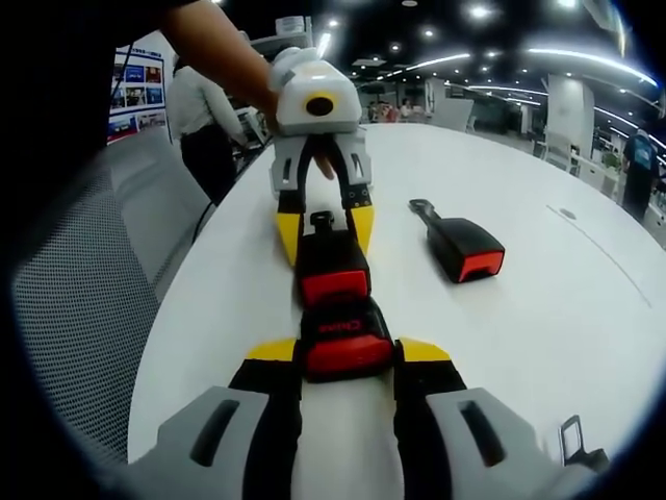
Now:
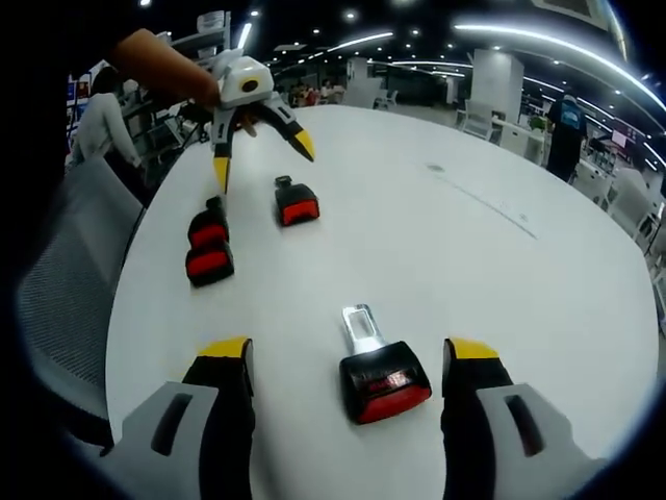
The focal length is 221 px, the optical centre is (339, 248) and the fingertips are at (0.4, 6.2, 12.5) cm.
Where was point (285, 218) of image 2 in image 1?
[465, 272]
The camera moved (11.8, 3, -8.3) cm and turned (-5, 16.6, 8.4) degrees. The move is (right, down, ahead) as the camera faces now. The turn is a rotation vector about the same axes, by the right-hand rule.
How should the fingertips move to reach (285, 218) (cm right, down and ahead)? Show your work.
Same point in image 1: (465, 272)
Lens distortion: too large to triangulate
Depth by eye: about 26.2 cm
Right of the camera: about -6.6 cm
Down from the camera: about -3.7 cm
From the fingertips = (right, down, depth) - fingertips = (-6.6, -3.7, 26.2) - (0.4, 6.2, 12.5) = (-7.0, -9.9, 13.7) cm
Between the fingers? no
